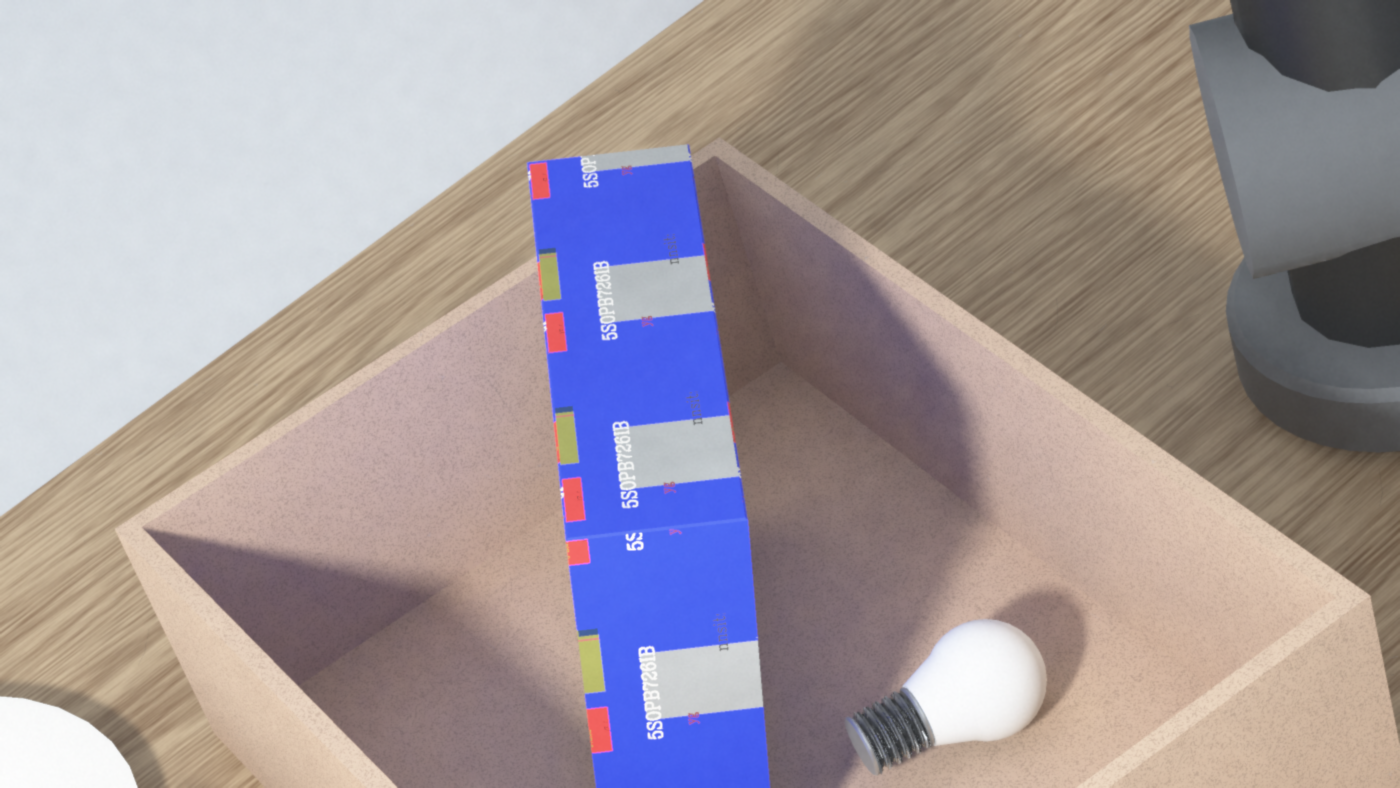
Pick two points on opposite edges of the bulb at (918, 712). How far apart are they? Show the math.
Actual span ≈ 7.9 cm
Edge pixels: (854, 745), (1039, 653)
Apparent span = sqrt((1039 - 854)^2 + (745 - 653)^2) = 207 px
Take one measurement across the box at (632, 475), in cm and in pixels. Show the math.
Actual span ≈ 6.2 cm
Edge pixels: (560, 483), (738, 465)
Apparent span = sqrt((738 - 560)^2 + (483 - 465)^2) = 179 px
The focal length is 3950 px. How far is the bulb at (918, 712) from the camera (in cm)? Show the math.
Depth = focal length * actual span / apparent span = 3950 * 7.9 / 207 = 150.7 cm
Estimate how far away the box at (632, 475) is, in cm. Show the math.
Depth = focal length * actual span / apparent span = 3950 * 6.2 / 179 = 136.8 cm
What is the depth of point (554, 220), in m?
1.49
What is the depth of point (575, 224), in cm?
148.4
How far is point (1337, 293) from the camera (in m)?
1.56
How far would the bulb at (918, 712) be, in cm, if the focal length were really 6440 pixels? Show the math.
Depth = focal length * actual span / apparent span = 6440 * 7.9 / 207 = 245.8 cm
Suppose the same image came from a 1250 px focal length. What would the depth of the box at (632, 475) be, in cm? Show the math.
Depth = focal length * actual span / apparent span = 1250 * 6.2 / 179 = 43.3 cm
